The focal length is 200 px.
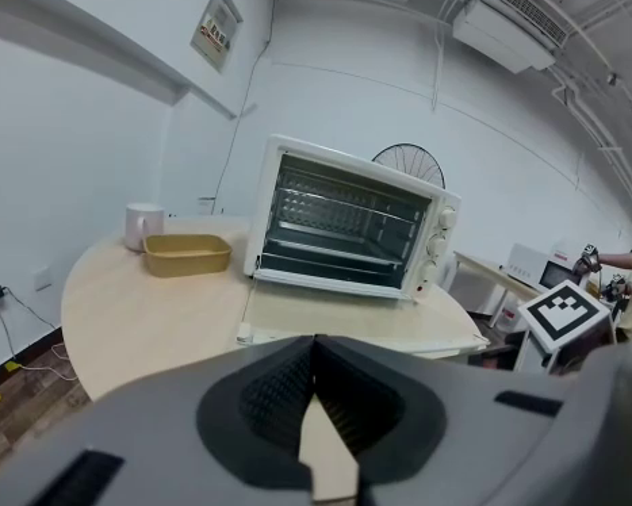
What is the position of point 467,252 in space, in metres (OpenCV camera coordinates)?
(1.584, 0.013, 1.864)

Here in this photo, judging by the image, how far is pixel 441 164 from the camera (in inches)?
64.82

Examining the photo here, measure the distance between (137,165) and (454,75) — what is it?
109.63 inches

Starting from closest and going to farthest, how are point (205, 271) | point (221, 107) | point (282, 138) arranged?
point (282, 138) → point (205, 271) → point (221, 107)

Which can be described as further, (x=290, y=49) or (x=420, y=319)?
(x=290, y=49)

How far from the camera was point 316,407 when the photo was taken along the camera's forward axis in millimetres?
175

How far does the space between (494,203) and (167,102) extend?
2.950 meters

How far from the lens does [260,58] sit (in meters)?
1.407

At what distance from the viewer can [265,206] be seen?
33.2cm

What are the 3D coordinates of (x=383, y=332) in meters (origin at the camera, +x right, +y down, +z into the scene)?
(0.114, 0.134, 0.326)

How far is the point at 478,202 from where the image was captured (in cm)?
172.1

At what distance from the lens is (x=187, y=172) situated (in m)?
1.255

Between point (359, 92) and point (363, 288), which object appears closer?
point (363, 288)

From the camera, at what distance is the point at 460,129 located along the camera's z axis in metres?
1.542

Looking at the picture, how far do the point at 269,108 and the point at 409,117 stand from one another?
4.193 feet

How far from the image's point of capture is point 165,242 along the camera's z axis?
362mm

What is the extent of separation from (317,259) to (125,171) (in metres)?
1.192

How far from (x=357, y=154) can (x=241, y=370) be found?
6.127 feet

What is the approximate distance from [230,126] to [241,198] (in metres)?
0.668

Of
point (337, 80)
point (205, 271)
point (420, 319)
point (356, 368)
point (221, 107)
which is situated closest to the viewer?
point (356, 368)

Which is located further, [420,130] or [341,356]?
[420,130]

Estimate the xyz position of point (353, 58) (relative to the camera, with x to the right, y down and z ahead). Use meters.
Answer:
(0.368, -1.793, 1.409)

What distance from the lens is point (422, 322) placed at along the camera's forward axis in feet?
1.268
